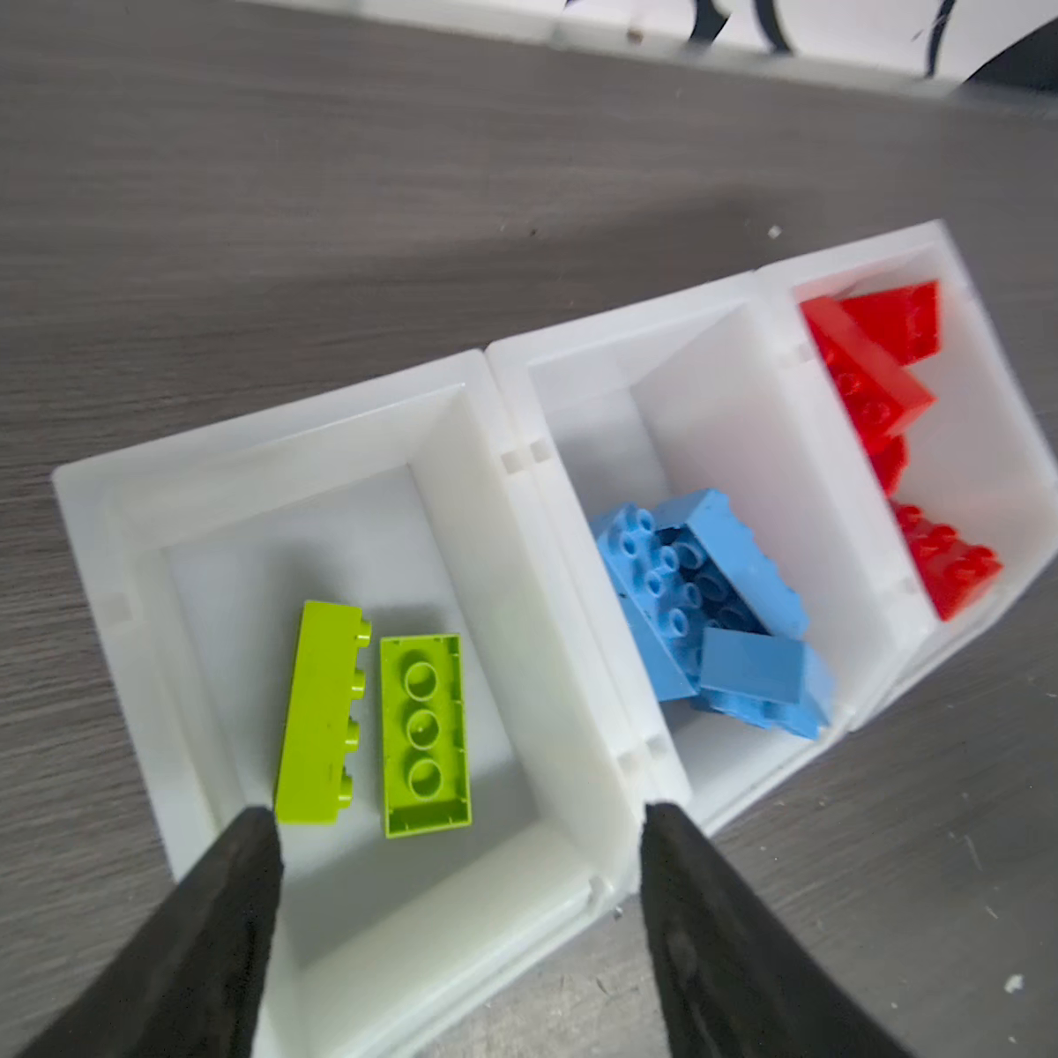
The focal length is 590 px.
Operator: The lime green lego @ column 424, row 740 doesn't move. Which way, right or left, does the light blue lego @ column 764, row 681 need to travel in the image to reach it?
Robot: left
Operator: Is the lime green lego @ column 424, row 740 slimmer than 5cm? True or false?
Robot: true
